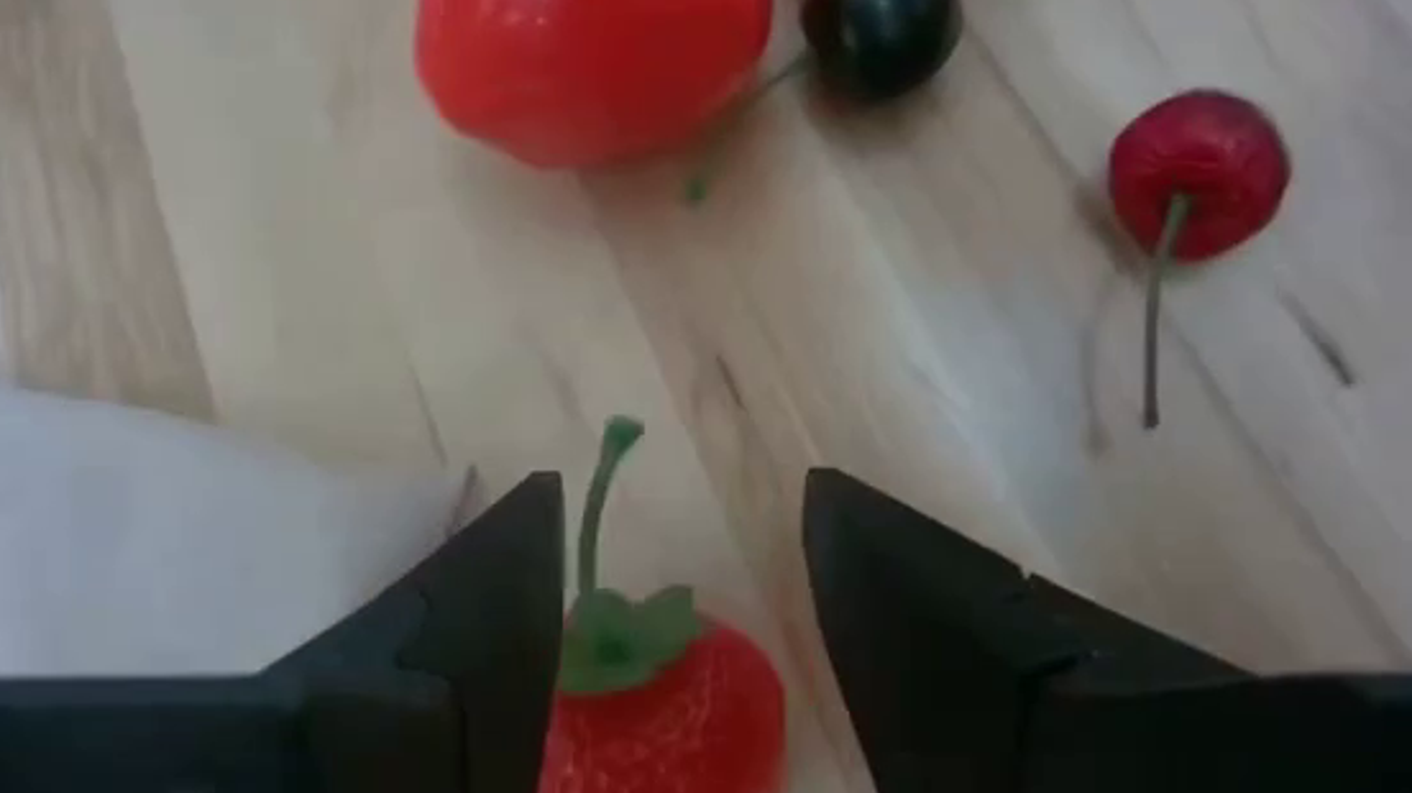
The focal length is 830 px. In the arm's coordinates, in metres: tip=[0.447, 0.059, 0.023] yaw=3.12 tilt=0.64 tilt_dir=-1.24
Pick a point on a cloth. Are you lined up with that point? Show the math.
Cloth: at (67, 566)
Spot straight below the gripper: (717, 511)
Gap right in the image ≈ -0.122 m
Gap up in the image ≈ -0.010 m
Image right, in the arm's axes = (cos(yaw), sin(yaw)) = (cos(3.12), sin(3.12)) = (-1.000, 0.022)
Image up, in the arm's axes = (-sin(yaw), cos(yaw)) = (-0.022, -1.000)
Move = gap right × image right + gap up × image up = -0.122 × (-1.000, 0.022) + (-0.010) × (-0.022, -1.000) = (0.122, 0.007) m
Target = tip + move = (0.447, 0.059) + (0.122, 0.007) = (0.569, 0.066) m
Distance to move = √(0.122² + 0.007²) = 0.122 m
Lined up (within 0.02 m)? 0.122 ≥ 0.02, so no
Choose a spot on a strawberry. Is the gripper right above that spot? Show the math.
Strawberry: at (656, 707)
Spot straight below the gripper: (717, 511)
Gap right in the image ≈ -0.004 m
Gap up in the image ≈ -0.025 m
Image right, in the arm's axes = (cos(yaw), sin(yaw)) = (cos(3.12), sin(3.12)) = (-1.000, 0.022)
Image up, in the arm's axes = (-sin(yaw), cos(yaw)) = (-0.022, -1.000)
Move = gap right × image right + gap up × image up = -0.004 × (-1.000, 0.022) + (-0.025) × (-0.022, -1.000) = (0.005, 0.025) m
Target = tip + move = (0.447, 0.059) + (0.005, 0.025) = (0.452, 0.084) m
Distance to move = √(0.005² + 0.025²) = 0.025 m
Lined up (within 0.02 m)? 0.025 ≥ 0.02, so no
